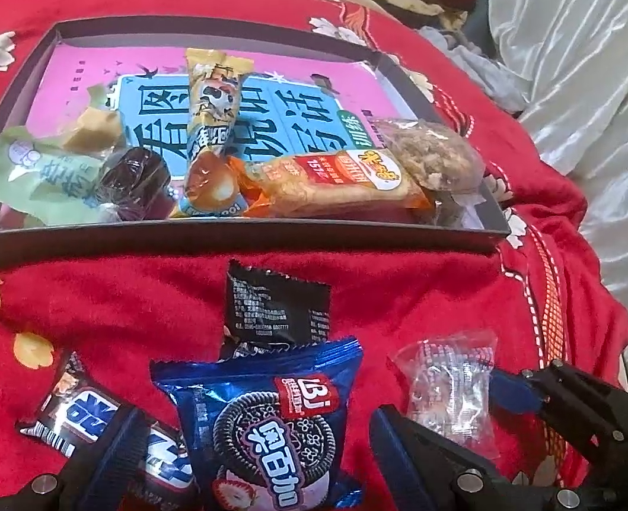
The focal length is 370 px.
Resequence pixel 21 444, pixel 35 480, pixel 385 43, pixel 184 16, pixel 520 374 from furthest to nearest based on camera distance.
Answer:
pixel 385 43
pixel 184 16
pixel 520 374
pixel 21 444
pixel 35 480

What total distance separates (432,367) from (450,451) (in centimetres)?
6.7

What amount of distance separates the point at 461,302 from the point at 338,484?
0.452ft

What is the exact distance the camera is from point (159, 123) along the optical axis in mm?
201

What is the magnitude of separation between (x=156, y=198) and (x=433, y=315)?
6.16 inches

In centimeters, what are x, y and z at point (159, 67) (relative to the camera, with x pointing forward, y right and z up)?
(23.6, -11.0, 14.9)

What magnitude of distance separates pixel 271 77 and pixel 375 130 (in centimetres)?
9.2

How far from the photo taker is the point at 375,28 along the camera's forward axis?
0.512 metres

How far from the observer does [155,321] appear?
12.9cm

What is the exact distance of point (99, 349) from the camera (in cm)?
11.8

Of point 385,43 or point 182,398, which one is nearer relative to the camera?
point 182,398

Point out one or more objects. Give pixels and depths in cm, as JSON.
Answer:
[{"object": "blue cookie pack", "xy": [270, 434], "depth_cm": 10.3}, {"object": "tray", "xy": [210, 247], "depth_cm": 14.5}]

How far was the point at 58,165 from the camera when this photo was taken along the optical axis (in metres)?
0.137

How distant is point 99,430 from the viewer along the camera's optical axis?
0.096 metres

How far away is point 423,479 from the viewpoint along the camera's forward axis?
0.074 m

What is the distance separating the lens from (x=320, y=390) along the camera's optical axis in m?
0.112

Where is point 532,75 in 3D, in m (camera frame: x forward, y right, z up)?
(1.304, 1.011, 0.847)

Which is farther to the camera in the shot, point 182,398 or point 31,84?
point 31,84
